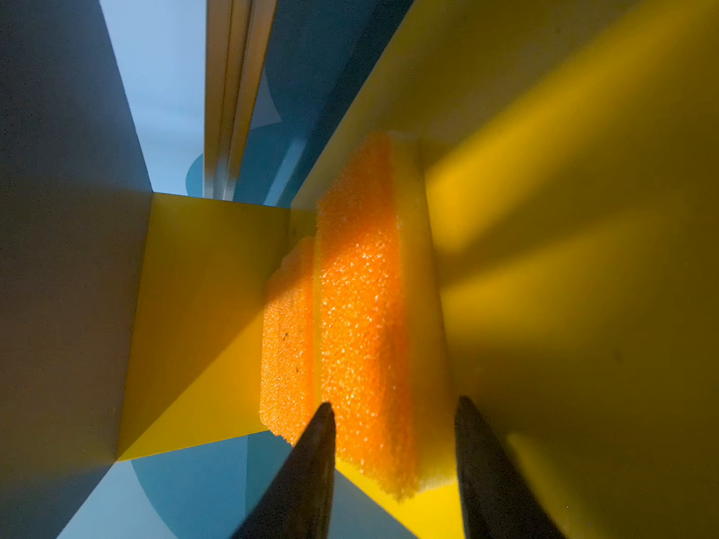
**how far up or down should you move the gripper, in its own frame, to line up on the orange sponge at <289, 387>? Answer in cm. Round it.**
Shift 8 centimeters down.

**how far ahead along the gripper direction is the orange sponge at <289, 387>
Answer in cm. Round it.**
Close to 8 centimeters.

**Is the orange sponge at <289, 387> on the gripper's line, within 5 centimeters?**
No.

